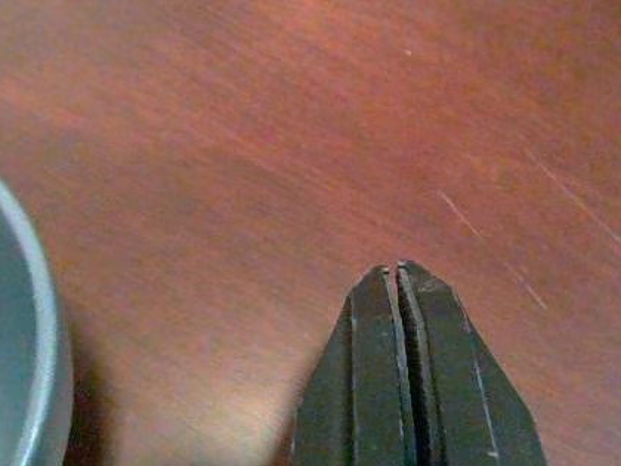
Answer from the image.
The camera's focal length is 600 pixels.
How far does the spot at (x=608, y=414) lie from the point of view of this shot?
~14.8 centimeters.
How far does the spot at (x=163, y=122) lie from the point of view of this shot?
~18.9 centimeters.
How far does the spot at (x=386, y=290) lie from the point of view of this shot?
~9.2 centimeters.
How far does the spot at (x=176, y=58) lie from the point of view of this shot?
~20.1 centimeters.
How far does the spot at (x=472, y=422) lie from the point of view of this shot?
~6.9 centimeters.
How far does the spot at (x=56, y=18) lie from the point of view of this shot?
~20.8 centimeters.
